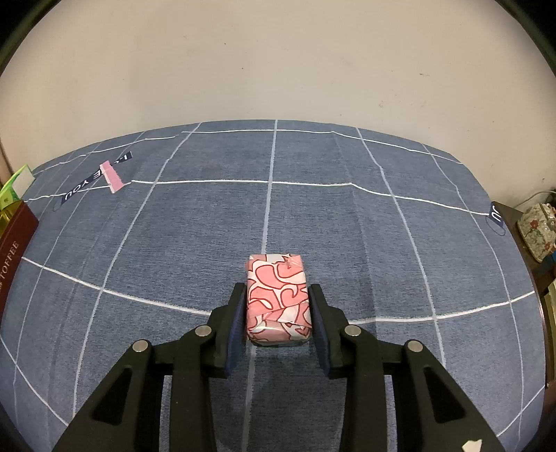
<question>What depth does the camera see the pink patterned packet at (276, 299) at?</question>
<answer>Around 101 mm.</answer>
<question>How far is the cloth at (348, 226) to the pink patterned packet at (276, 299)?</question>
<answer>Around 92 mm, point to point.</answer>
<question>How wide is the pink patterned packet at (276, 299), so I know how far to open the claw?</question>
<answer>About 30 mm across.</answer>
